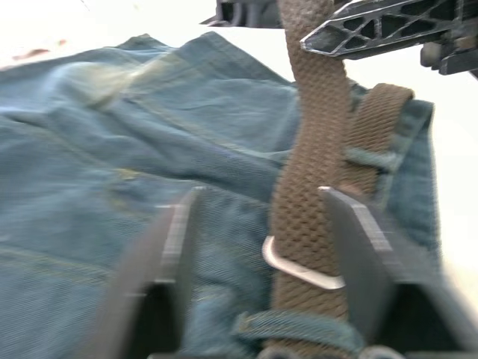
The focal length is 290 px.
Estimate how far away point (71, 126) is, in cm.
25.3
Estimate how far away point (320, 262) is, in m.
0.136
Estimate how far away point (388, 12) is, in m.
0.147
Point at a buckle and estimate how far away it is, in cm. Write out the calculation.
Location: (299, 269)
Edges: (263, 245), (335, 289)
Size in the image = sqrt((335 - 263)^2 + (289 - 245)^2) = 84 px
Physical size ≈ 4.0 cm
Depth = focal length * physical size / size in the image = 290 * 4.0 / 84 = 13.8 cm
